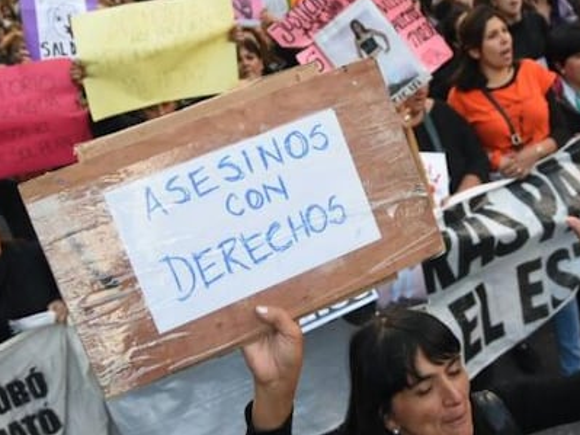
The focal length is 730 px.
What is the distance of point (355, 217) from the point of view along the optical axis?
1.56 meters

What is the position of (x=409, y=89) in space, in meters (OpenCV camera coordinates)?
(0.49, -0.52, 2.91)

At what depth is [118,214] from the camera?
4.87ft

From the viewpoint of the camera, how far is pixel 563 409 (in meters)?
1.67

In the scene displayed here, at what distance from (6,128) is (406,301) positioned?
2.12 metres

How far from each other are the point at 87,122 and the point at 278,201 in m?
2.43

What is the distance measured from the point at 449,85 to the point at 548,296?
4.18 ft

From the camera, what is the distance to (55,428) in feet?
9.15

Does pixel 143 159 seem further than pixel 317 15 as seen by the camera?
No

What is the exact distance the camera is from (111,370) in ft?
5.01

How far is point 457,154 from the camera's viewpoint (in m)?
3.24

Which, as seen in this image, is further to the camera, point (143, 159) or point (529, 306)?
point (529, 306)

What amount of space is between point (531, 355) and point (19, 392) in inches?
88.5

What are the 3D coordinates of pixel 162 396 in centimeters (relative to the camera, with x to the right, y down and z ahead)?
(-46, 65, 278)

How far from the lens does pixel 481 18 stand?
3.24m

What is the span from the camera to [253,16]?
579 centimetres

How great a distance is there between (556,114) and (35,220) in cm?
267

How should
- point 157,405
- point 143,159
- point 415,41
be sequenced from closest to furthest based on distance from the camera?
point 143,159
point 157,405
point 415,41

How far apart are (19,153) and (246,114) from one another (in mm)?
2449

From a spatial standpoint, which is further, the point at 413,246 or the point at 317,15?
the point at 317,15

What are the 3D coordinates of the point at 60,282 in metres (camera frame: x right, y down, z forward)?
(-0.45, 0.13, 1.50)

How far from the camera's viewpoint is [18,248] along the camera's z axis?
3036 mm

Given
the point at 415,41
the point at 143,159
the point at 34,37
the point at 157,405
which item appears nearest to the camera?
the point at 143,159
